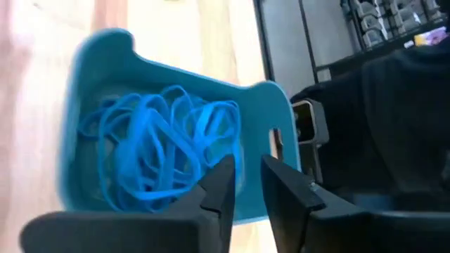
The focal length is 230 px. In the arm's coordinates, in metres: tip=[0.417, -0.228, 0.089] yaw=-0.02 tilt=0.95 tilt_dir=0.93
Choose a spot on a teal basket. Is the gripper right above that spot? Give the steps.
Teal basket: pixel (113, 73)
Going straight down, the gripper lands at: (183, 183)
Error right in the picture ≈ -0.055 m
Error up in the picture ≈ 0.065 m
Picture right, in the arm's axes = (cos(yaw), sin(yaw)) = (cos(-0.02), sin(-0.02)) = (1.000, -0.020)
Picture up, in the arm's axes = (-sin(yaw), cos(yaw)) = (0.020, 1.000)
Move = error right × picture right + error up × picture up = -0.055 × (1.000, -0.020) + 0.065 × (0.020, 1.000) = (-0.054, 0.066) m
Goal = tip + move = (0.417, -0.228) + (-0.054, 0.066) = (0.363, -0.162) m
Distance to move = √((-0.054)² + 0.066²) = 0.085 m
Lined up (within 0.02 m)? 0.085 ≥ 0.02, so no
